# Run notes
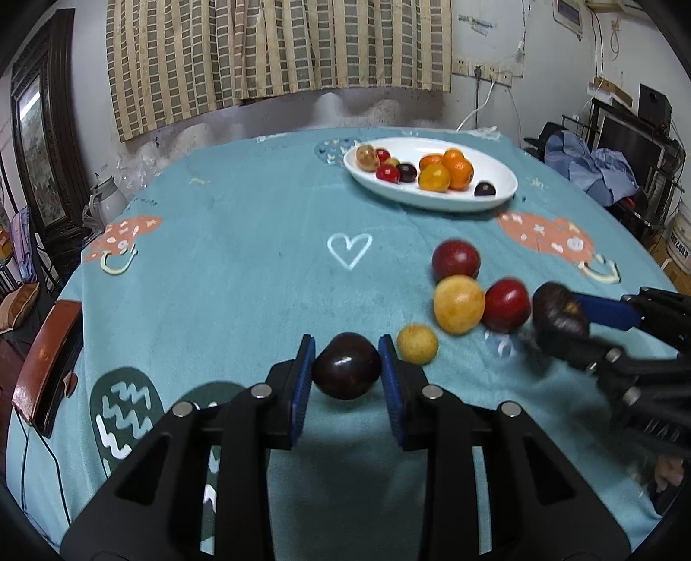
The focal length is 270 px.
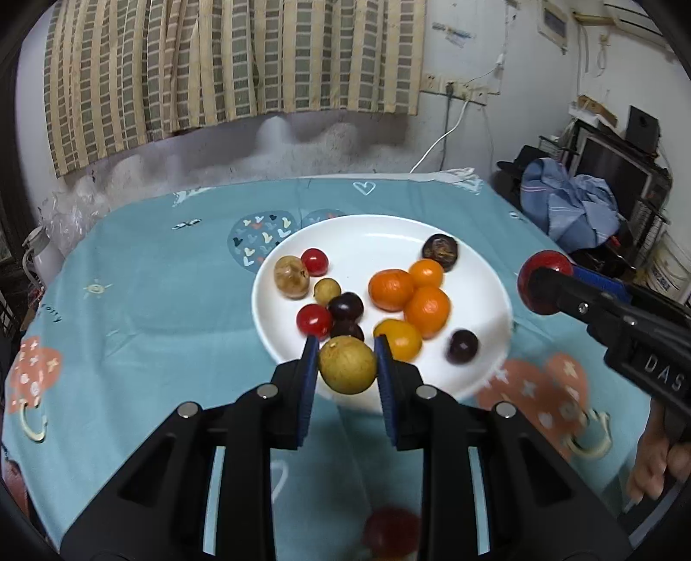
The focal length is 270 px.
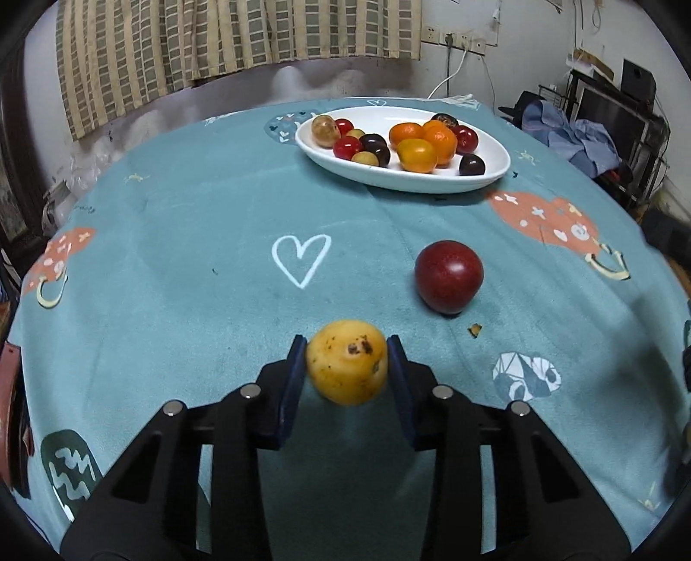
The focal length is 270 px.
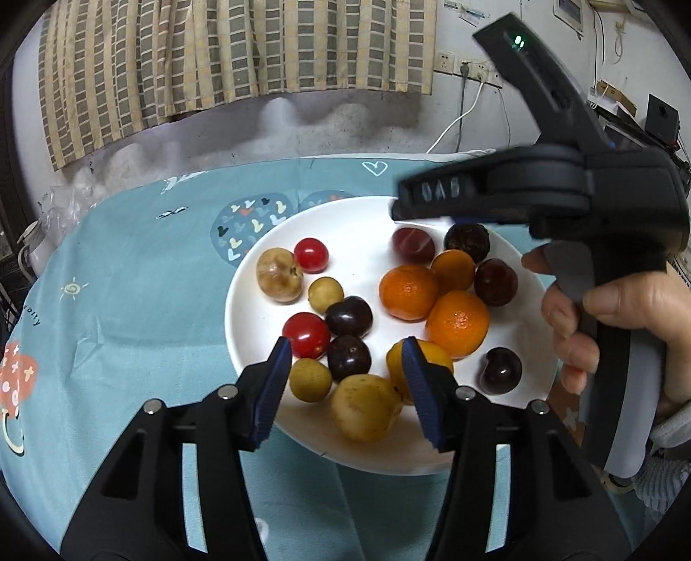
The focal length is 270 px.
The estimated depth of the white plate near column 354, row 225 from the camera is 26.4 cm.
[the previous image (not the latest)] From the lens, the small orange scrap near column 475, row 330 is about 13.8 cm away.
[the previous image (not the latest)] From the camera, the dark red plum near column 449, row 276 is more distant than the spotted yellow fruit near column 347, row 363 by 2.8 cm.
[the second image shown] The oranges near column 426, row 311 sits 21.6 cm from the camera.
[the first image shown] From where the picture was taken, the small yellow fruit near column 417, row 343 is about 15.1 cm away.
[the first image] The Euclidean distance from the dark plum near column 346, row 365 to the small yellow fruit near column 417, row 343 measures 6.3 cm.
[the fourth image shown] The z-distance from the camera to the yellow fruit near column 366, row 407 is 11.4 cm.
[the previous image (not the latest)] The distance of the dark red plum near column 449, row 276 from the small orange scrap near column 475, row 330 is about 3.8 cm.
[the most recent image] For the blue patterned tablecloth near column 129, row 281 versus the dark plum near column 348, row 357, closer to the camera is the dark plum.
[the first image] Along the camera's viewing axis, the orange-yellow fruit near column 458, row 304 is 15.9 cm out.
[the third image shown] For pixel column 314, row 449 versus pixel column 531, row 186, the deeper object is pixel column 531, row 186.
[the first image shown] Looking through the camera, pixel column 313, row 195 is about 33.1 cm away.
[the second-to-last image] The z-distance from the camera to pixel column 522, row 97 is 79.4 cm.
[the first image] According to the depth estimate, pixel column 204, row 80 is 68.3 cm from the camera.
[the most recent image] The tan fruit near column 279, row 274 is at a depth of 18.7 cm.
